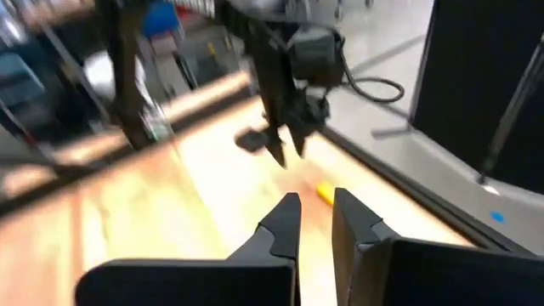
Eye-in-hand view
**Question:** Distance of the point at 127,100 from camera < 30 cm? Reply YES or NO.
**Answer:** NO

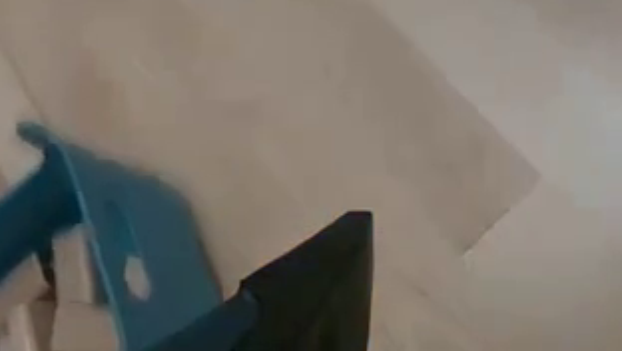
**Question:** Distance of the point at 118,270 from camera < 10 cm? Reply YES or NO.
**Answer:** NO

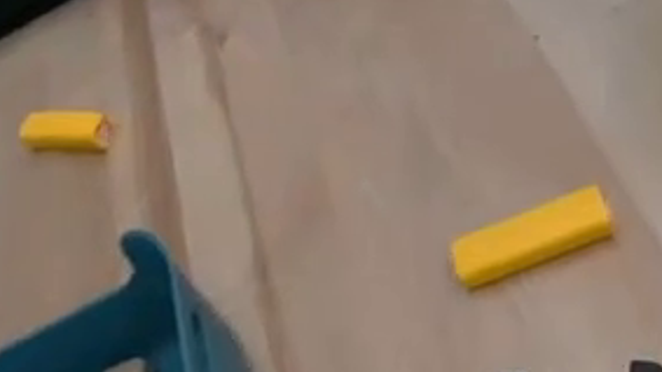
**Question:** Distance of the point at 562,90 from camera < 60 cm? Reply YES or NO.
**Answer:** YES

